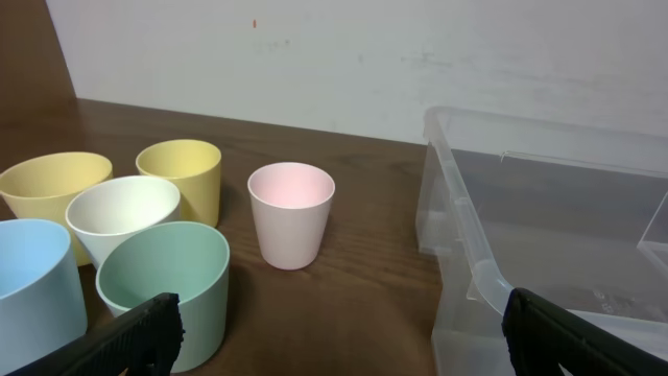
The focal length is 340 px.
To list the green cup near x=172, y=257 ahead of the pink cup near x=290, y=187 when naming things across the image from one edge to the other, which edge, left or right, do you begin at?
Left

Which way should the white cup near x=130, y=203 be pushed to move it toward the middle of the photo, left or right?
Right

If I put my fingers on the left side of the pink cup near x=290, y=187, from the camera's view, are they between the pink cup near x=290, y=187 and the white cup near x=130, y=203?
Yes

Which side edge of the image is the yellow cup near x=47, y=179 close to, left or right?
Left

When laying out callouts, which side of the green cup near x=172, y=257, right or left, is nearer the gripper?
Right

